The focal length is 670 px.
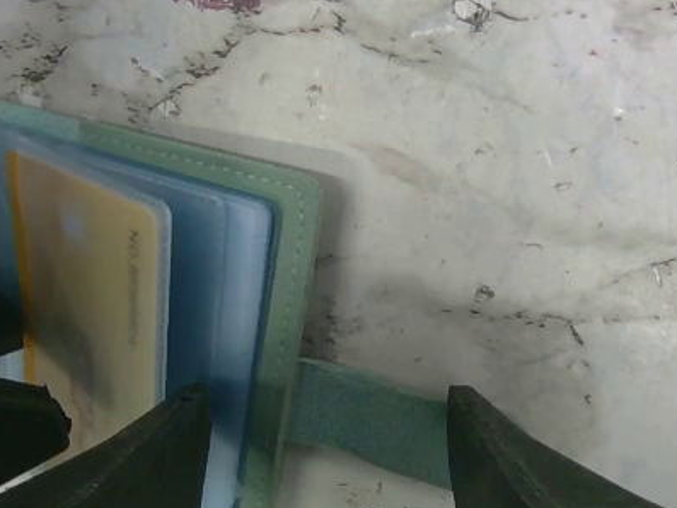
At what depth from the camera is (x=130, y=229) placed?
13.5 cm

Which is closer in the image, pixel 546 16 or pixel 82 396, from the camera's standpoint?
pixel 546 16

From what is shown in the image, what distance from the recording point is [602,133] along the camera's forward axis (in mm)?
128

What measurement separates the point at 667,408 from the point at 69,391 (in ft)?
0.448

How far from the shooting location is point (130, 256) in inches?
5.36

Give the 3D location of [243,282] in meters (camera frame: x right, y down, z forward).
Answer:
(-0.020, 0.006, 0.142)

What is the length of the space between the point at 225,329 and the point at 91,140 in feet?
0.170

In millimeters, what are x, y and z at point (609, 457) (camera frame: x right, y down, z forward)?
(60, 45, 144)

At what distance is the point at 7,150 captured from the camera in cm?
15.2

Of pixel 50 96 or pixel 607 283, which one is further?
pixel 50 96

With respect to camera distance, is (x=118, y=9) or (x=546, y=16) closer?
(x=546, y=16)

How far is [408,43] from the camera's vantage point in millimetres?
133

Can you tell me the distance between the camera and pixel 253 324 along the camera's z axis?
5.71 inches

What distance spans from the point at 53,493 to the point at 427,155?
0.300ft

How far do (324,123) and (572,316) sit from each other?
0.065m

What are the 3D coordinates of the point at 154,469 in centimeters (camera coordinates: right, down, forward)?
(-3.0, 3.5, 10.7)

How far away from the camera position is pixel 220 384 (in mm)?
150

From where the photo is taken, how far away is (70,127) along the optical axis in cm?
15.3

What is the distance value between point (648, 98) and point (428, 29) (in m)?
0.043

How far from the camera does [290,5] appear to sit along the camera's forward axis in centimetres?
13.7

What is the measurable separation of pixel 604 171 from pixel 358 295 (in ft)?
0.186
